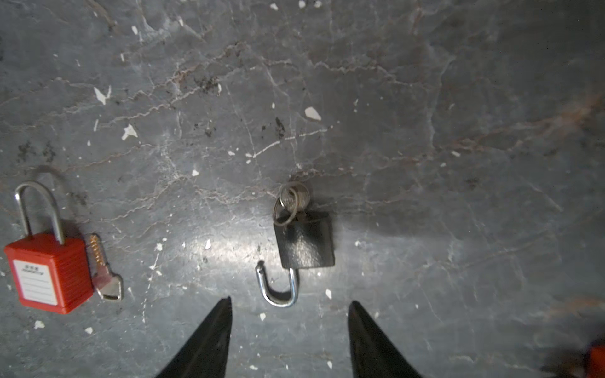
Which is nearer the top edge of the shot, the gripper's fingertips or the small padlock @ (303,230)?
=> the small padlock @ (303,230)
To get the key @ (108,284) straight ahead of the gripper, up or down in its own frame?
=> down
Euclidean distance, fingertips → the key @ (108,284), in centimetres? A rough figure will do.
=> 15 cm
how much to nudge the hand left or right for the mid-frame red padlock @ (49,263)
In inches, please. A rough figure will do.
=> 6 in to the left
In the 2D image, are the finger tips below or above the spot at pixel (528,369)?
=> above
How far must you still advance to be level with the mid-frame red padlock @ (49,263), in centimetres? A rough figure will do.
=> 4 cm
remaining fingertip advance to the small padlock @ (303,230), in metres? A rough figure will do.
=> 0.03 m
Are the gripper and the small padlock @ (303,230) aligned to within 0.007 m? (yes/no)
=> no
